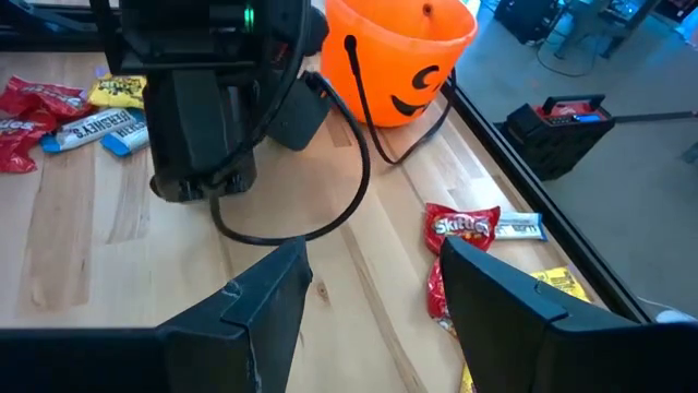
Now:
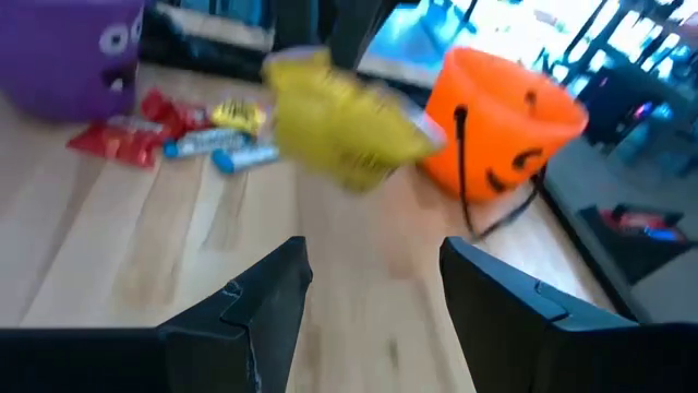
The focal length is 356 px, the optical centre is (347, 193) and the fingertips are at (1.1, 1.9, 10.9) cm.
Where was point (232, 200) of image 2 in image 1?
[135, 184]
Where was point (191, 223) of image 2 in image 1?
[93, 218]
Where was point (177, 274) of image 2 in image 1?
[87, 274]
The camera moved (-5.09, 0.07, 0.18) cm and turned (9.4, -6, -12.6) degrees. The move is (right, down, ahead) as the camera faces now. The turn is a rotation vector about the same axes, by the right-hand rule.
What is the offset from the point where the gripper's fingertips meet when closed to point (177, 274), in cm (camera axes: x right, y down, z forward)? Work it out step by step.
Match in image 1: (87, 274)
Lens distortion: small
Without the rotation = (87, 274) rotated by (-9.4, 6, 12.6) degrees = (115, 276)
Parallax in x = 115 - 177 = -62 px
Pixels from centre = 115 - 347 = -232 px
Depth = (focal length * move right - pixels from centre * move ahead) / parallax = (356 * (-5.09) - (-232) * 0.18) / (-62) = (-1812.04 - (-41.76)) / (-62) = -1770.28 / (-62) = 28.6 cm
Right of the camera = (x - centre x) * depth / focal length = (177 - 347) * 28.6 / 356 = -13.7 cm
Down from the camera = (y - centre y) * depth / focal length = (274 - 193) * 28.6 / 356 = 6.5 cm
Offset = (right, down, depth) - fingertips = (-13.7, 6.5, 28.6) - (1.1, 1.9, 10.9) = (-14.8, 4.6, 17.7) cm
Is that point where the fingertips would close? no
